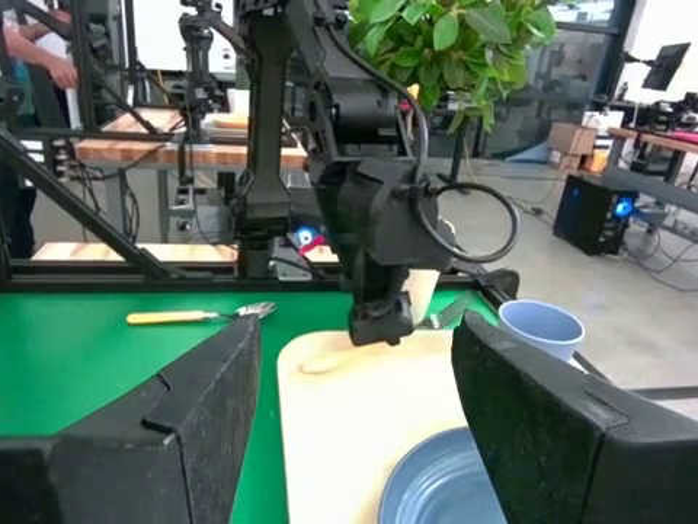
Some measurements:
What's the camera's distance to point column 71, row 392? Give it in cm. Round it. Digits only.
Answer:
46
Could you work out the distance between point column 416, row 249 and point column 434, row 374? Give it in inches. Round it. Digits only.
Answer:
9
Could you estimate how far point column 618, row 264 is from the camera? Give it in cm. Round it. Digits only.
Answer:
315
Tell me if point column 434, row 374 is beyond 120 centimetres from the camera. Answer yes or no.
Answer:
No
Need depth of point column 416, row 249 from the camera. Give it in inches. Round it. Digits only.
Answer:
13
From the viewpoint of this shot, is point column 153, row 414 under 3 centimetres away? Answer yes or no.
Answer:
No
